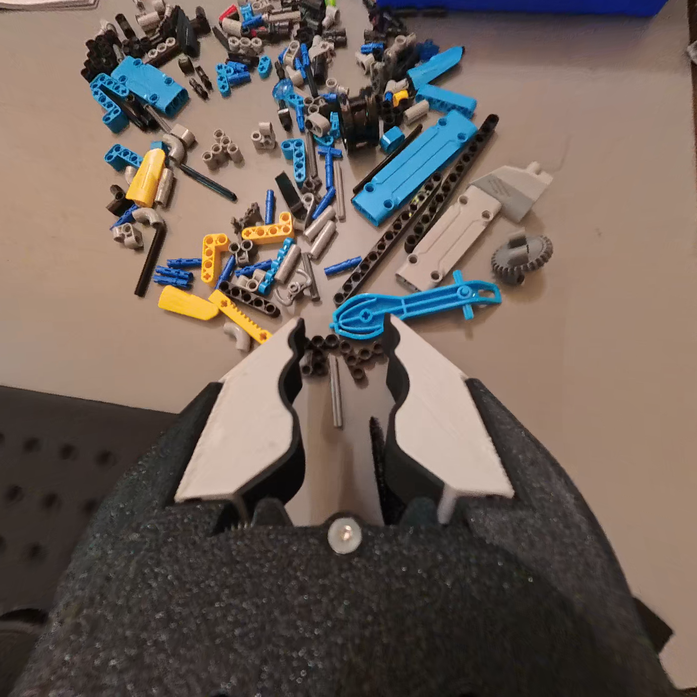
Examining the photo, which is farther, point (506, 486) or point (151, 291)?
point (151, 291)

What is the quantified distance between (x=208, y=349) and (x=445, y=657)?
0.174 metres

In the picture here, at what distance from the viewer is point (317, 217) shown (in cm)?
18.2

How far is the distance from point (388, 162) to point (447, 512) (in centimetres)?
20.2

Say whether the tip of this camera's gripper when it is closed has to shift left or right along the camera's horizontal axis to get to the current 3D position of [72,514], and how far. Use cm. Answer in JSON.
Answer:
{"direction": "left", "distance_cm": 13.6}

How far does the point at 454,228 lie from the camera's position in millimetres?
172

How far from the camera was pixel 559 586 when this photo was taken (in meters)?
0.049

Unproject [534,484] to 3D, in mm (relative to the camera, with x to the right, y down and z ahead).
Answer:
(40, 29, 64)

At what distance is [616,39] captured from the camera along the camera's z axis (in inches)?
7.66

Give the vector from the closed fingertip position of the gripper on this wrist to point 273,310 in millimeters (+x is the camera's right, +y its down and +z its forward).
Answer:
(-45, -8, 25)

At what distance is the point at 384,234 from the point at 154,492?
0.163 meters

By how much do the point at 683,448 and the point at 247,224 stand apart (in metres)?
0.272

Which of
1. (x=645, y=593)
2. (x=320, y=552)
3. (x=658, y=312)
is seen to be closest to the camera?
(x=320, y=552)

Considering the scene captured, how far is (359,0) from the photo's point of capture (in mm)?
218

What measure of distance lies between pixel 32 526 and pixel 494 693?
21.0 centimetres

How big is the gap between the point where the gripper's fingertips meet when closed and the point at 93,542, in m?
0.120

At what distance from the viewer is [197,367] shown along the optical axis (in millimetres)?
176

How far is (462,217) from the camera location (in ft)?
0.567

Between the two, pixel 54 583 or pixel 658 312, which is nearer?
pixel 54 583

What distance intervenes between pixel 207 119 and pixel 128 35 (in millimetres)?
104

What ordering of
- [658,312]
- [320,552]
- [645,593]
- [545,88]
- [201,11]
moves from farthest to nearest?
1. [201,11]
2. [545,88]
3. [658,312]
4. [645,593]
5. [320,552]

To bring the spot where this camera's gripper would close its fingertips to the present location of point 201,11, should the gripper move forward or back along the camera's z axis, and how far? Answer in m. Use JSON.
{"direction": "forward", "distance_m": 0.065}

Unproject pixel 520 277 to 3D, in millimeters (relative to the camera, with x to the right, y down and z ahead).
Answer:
(97, -40, 164)

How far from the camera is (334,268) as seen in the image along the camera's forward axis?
0.576ft

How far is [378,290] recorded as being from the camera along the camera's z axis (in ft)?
0.578

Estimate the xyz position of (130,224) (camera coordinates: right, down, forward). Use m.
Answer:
(-0.141, -0.080, 0.189)

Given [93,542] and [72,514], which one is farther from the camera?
[72,514]
